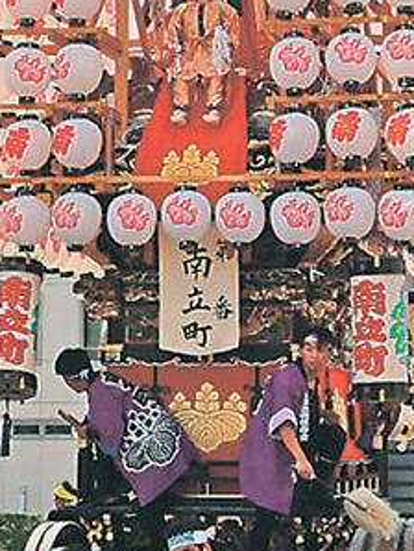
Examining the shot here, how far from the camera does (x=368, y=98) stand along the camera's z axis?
34.4 ft

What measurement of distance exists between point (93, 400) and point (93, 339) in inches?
1083

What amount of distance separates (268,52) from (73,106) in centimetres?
151

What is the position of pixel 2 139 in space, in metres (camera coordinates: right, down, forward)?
(-1.34, -0.89, 11.18)

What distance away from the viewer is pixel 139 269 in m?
11.0

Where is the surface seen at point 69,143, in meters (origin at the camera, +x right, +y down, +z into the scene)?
(-0.88, -0.84, 10.83)

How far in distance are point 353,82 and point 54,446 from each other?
2995 cm

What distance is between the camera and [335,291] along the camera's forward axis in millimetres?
11060

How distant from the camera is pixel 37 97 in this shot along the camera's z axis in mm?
11064

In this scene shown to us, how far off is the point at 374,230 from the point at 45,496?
29.5 meters

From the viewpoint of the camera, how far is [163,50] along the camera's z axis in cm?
1148

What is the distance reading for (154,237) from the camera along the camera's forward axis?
1087 cm

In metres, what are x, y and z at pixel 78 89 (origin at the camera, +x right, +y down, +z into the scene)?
(-0.82, -1.19, 10.88)

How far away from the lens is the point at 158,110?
11091mm

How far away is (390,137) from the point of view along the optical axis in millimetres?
10469

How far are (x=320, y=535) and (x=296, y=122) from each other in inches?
97.5

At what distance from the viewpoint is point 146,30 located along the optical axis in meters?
12.0

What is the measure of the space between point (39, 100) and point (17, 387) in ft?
6.17
